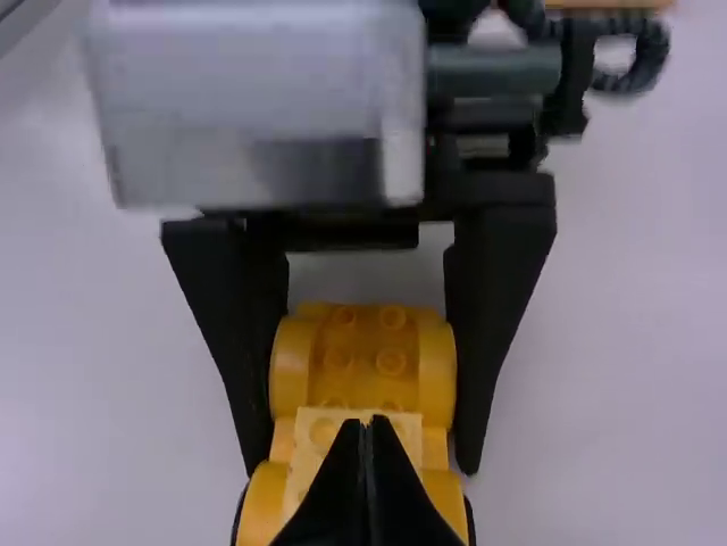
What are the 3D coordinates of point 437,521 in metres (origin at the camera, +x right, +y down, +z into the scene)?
(0.009, 0.031, 0.056)

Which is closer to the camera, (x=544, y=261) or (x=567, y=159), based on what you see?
(x=544, y=261)

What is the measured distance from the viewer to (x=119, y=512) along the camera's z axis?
13.8 centimetres

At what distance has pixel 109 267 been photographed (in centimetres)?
19.7

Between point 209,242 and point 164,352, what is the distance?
8.0 centimetres

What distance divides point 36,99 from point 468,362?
12.41 inches

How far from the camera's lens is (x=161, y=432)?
15.2cm

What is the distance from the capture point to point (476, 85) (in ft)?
0.284

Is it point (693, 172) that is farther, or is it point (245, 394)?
point (693, 172)

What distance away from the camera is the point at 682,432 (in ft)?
0.484

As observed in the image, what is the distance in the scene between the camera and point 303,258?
0.644 feet

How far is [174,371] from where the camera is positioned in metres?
0.166

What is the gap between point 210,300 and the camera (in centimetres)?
11.6

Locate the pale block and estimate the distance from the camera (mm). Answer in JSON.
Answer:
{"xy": [309, 438], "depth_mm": 111}

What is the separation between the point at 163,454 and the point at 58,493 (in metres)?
0.033

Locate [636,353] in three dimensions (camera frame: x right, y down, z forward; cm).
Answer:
(10.2, 2.8, 16.5)

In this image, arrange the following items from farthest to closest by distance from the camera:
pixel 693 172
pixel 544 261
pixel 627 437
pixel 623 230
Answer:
pixel 693 172
pixel 623 230
pixel 627 437
pixel 544 261
